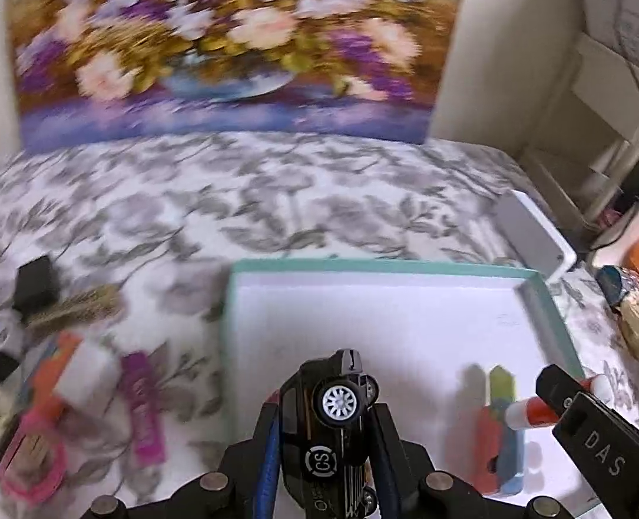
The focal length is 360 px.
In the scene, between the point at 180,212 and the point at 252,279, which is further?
the point at 180,212

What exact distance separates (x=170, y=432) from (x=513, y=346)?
282 mm

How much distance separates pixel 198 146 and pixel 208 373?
28.9 centimetres

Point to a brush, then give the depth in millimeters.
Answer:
(79,308), 224 millimeters

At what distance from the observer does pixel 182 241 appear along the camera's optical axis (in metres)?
0.302

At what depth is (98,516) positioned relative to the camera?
0.169ft

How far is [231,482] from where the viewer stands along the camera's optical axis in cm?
6.9

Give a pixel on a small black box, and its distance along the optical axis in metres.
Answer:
(34, 281), 0.223 metres

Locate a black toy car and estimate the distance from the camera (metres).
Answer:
(333,447), 0.092 metres

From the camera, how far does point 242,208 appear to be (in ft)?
1.116

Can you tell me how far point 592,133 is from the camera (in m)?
0.559

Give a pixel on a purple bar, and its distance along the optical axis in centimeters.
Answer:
(139, 409), 19.3 centimeters

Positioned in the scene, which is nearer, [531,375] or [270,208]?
[531,375]

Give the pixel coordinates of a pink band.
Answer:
(32, 461)

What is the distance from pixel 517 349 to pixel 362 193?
22.0 cm

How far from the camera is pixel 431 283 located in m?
0.303

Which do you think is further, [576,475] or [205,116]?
[205,116]

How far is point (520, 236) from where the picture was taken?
1.193 ft

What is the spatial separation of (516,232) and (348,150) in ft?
0.732

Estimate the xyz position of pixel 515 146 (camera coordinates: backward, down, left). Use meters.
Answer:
(-0.585, -0.225, -0.358)

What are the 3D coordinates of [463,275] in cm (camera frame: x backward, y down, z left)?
(-30.2, 1.1, -12.6)

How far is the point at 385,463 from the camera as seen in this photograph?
0.254 feet
